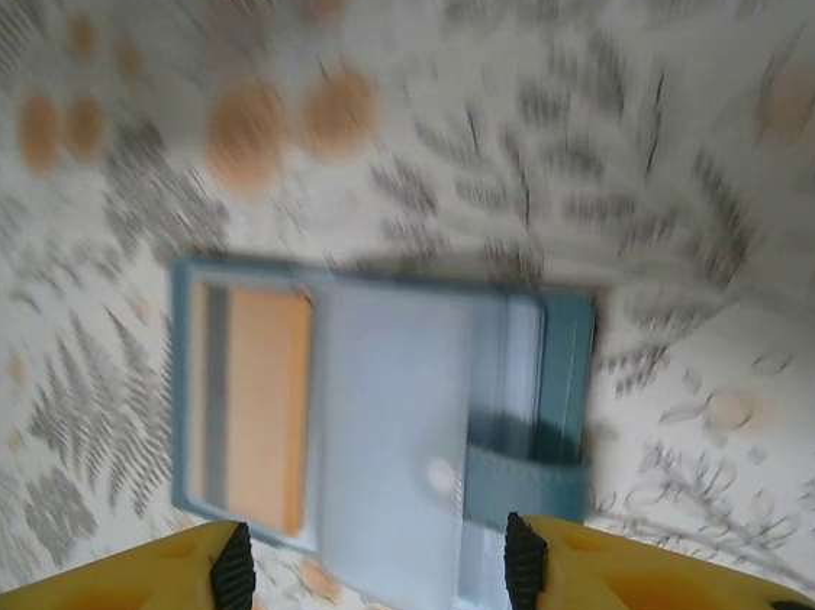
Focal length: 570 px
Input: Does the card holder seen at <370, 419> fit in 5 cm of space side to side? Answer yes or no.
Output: No.
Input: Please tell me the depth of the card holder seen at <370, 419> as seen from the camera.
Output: 17.4 cm.
